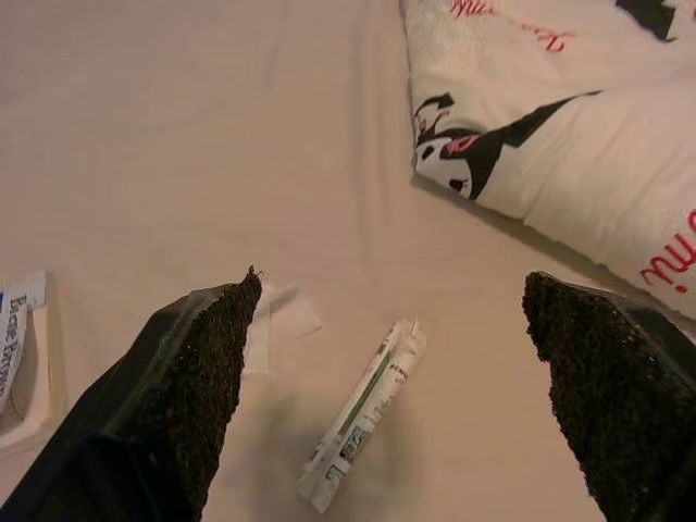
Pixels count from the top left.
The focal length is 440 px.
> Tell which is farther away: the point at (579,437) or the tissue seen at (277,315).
tissue seen at (277,315)
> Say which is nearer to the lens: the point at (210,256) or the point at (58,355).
point at (58,355)
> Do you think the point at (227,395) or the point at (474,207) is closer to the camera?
point at (227,395)
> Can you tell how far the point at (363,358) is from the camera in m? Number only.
0.342
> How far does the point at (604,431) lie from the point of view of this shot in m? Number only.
0.075
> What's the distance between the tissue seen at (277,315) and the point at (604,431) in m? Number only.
0.303
